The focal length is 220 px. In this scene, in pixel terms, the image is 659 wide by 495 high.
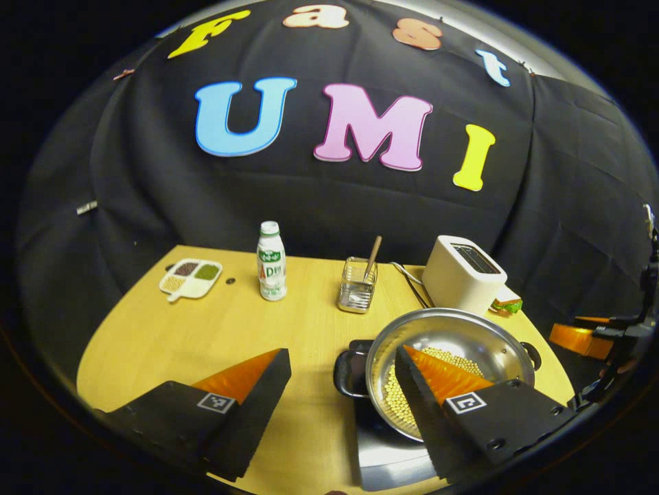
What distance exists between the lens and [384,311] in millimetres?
493

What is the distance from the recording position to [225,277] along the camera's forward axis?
0.560 m

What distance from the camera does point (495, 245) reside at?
0.838m

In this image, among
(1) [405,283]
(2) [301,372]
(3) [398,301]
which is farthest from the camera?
(1) [405,283]

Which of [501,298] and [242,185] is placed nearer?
[501,298]

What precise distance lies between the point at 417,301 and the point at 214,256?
63.3 cm

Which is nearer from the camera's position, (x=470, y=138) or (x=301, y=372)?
(x=301, y=372)

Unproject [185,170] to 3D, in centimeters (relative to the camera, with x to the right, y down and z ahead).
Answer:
(-51.4, -30.9, 61.5)

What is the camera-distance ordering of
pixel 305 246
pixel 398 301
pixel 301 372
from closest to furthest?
pixel 301 372 < pixel 398 301 < pixel 305 246

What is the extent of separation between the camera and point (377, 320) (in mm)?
463

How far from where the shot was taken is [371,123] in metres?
0.609

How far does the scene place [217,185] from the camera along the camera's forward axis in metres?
0.664

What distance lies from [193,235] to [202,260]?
23.2cm

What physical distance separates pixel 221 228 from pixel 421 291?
0.710m

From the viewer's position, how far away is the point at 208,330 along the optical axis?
0.382m

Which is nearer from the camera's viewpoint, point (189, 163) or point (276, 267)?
point (276, 267)

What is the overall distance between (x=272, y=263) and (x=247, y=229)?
0.366 meters

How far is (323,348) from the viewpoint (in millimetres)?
380

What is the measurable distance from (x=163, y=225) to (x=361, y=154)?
0.804 metres

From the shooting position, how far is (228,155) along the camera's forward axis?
61.6 cm

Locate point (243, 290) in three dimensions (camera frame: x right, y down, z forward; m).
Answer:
(-0.221, 0.123, 0.522)

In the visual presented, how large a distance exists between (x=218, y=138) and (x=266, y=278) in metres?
0.553

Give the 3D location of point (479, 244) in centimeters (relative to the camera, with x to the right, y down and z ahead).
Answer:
(67.5, -2.0, 82.7)
